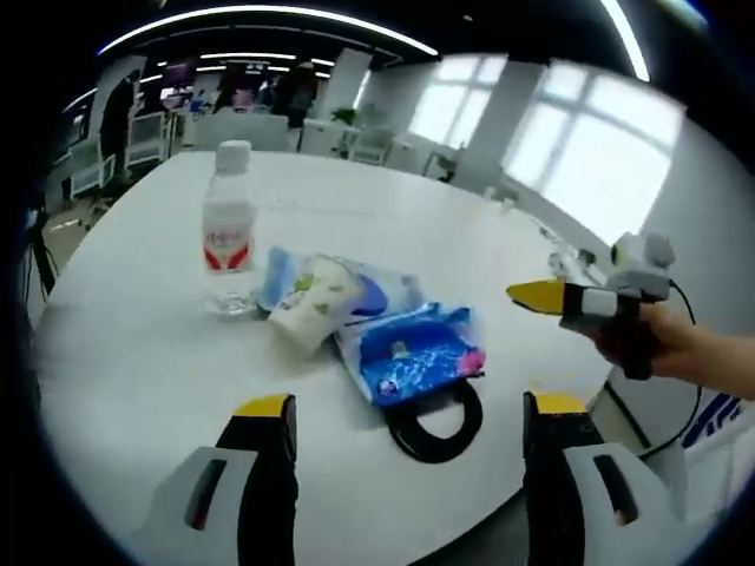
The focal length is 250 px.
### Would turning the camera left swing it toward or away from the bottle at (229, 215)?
Toward.

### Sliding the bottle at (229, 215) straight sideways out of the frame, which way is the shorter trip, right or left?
Left.

